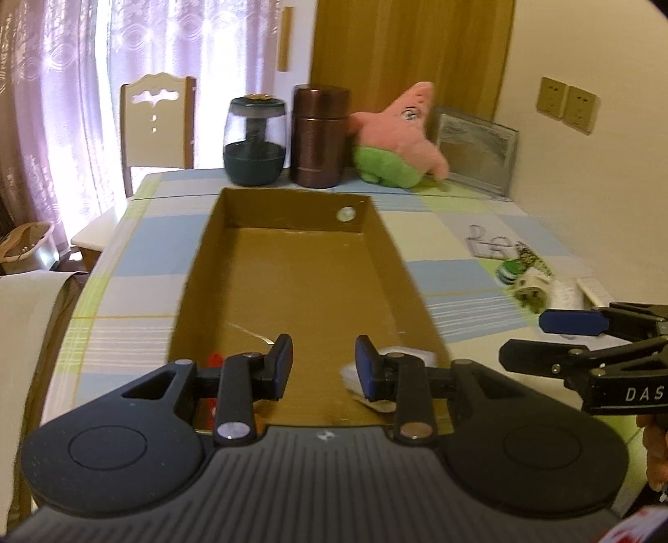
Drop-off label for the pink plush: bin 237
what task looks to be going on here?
Grippers seem to be set up to move small items into or out of the open box.

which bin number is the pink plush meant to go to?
The pink plush goes to bin 237.

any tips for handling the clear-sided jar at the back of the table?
Grip gently, keep it upright

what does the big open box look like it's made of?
Brown cardboard

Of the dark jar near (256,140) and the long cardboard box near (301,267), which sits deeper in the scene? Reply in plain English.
Probably the dark jar.

